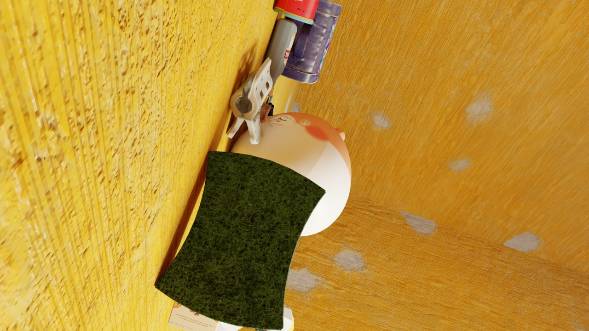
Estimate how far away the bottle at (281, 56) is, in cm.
92.9
